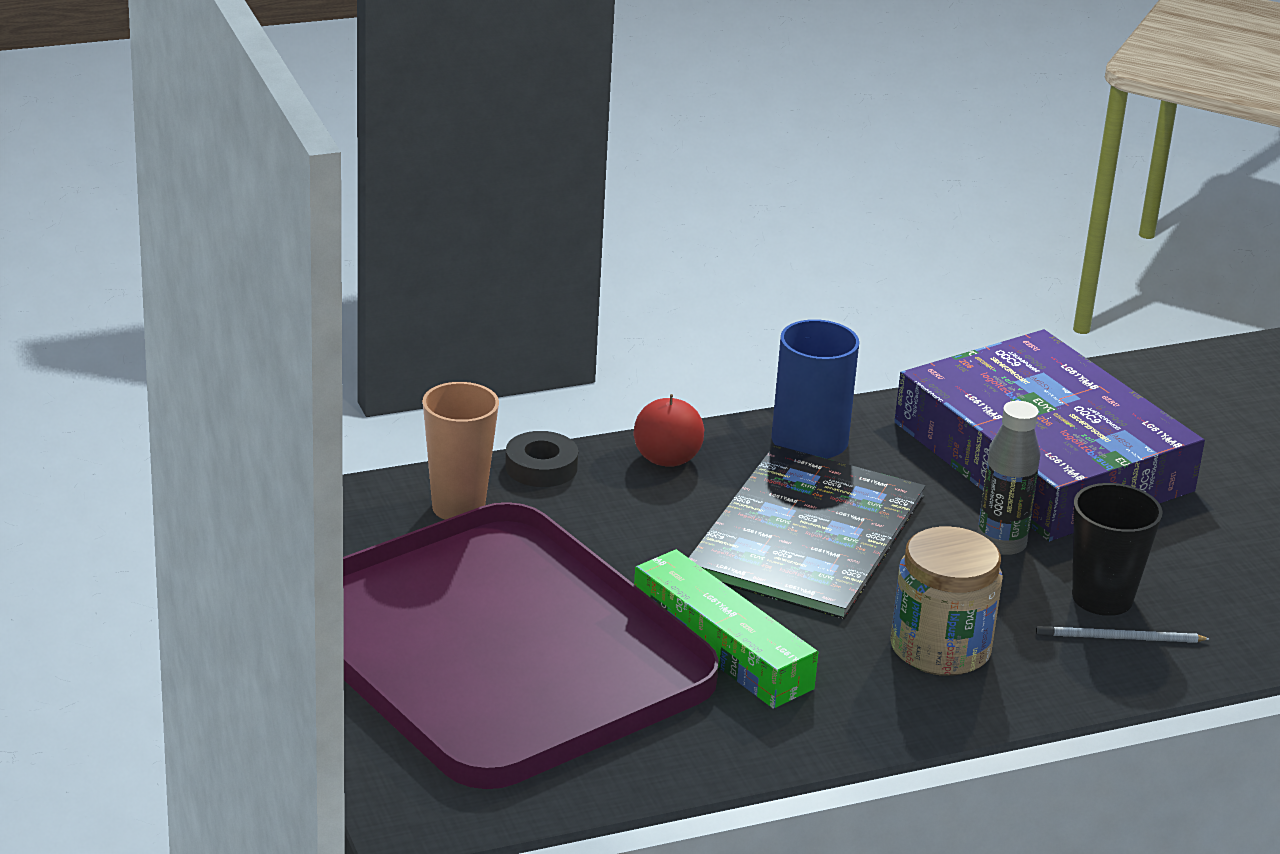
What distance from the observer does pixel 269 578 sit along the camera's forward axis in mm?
2006

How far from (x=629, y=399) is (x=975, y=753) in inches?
80.36

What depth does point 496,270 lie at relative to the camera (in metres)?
4.059

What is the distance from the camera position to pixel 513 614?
2.317m

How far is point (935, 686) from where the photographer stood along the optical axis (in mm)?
2267

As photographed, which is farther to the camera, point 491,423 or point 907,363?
point 907,363

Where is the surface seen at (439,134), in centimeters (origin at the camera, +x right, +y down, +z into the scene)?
(-28.4, -41.5, 390.7)

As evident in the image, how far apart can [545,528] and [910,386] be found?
395 millimetres

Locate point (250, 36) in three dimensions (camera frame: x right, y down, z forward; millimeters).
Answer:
(-261, -261, 1842)

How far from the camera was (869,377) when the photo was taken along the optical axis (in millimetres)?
4292

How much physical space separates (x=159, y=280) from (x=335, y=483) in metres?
0.490

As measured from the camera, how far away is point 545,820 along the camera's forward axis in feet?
6.879

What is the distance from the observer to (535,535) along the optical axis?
2.420 m

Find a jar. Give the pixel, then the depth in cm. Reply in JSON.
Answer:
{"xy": [947, 601], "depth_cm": 223.5}

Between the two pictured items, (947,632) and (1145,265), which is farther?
(1145,265)

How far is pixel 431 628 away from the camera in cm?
229.4

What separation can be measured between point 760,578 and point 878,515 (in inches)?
6.02

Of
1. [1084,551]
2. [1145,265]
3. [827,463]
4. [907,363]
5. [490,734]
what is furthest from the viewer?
[1145,265]
